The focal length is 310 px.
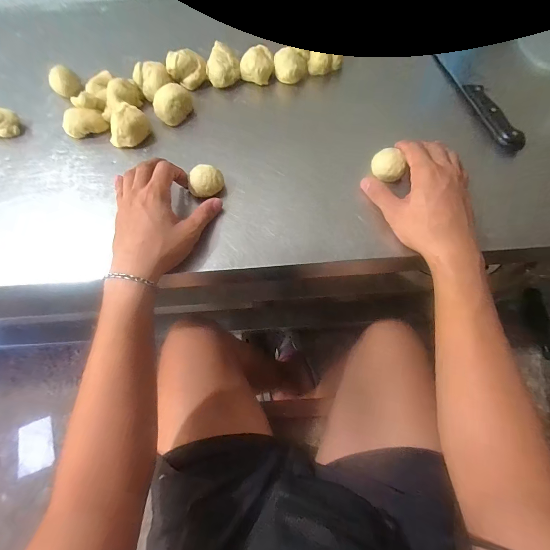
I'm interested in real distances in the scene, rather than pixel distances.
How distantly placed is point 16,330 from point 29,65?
0.994m

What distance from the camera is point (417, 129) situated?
0.695 metres

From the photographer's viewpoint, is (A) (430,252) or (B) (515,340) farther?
(B) (515,340)

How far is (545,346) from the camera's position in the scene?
1.021m

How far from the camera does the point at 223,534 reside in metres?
0.404

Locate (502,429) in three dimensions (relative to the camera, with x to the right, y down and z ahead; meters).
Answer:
(0.221, 0.150, 0.299)

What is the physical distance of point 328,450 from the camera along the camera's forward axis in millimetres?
514

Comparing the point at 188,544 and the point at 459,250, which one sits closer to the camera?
the point at 459,250

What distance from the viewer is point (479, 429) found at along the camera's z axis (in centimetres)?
31.3

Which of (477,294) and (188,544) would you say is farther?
(188,544)

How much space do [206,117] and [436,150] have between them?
1.080 feet

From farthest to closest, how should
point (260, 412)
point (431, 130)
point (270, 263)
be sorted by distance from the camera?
point (431, 130), point (260, 412), point (270, 263)

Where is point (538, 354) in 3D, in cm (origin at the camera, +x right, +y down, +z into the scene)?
(89.2, 26.8, 104.0)

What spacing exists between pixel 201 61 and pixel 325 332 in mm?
839

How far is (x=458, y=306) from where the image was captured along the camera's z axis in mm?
319

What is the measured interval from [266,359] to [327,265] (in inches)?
24.35

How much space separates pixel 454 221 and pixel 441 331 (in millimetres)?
121

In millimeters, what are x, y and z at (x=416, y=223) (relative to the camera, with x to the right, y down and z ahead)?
(156, -57, 338)

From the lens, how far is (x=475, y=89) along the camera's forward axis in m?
0.455

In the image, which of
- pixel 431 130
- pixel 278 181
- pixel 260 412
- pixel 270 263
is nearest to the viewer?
pixel 270 263

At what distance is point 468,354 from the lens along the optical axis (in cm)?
32.0

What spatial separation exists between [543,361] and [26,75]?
1537mm

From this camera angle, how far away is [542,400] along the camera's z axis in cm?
99.9
